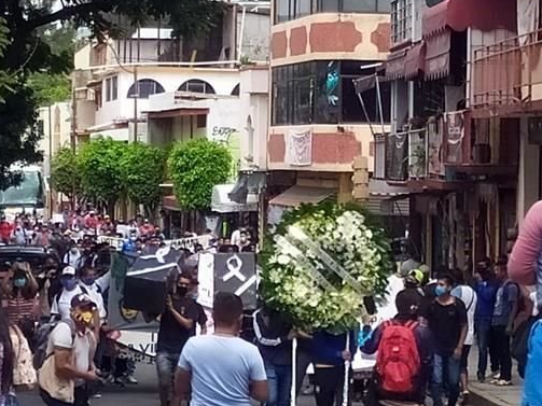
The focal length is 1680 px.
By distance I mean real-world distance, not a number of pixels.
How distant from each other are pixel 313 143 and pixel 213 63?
3266cm

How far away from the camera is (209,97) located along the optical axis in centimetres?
6975

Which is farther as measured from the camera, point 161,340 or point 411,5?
point 411,5

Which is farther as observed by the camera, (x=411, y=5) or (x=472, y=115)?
(x=411, y=5)

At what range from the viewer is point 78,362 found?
15324 mm

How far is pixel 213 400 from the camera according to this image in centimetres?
959

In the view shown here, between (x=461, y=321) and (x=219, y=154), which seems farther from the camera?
(x=219, y=154)

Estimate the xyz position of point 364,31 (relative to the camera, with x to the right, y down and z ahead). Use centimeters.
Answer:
(258, -472, 4636)

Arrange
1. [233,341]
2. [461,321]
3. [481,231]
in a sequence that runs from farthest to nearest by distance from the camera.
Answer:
[481,231], [461,321], [233,341]

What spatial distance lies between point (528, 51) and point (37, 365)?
14300 mm

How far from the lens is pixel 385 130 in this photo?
45542 mm

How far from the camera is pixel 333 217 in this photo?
17.7 m

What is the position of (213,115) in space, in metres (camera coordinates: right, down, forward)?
(-2.31, -3.53, 68.01)

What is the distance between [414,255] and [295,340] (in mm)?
26833

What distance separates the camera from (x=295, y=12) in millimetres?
48122

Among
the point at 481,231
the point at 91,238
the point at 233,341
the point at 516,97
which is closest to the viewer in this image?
the point at 233,341

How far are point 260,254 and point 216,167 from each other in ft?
157

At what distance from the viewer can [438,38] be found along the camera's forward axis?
113 feet

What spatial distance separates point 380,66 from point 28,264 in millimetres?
13930

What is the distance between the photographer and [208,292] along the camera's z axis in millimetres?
20229

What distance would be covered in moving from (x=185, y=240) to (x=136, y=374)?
6.27m

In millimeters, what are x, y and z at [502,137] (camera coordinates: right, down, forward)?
(4388, -1246, 31964)

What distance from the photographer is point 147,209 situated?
79.0 m
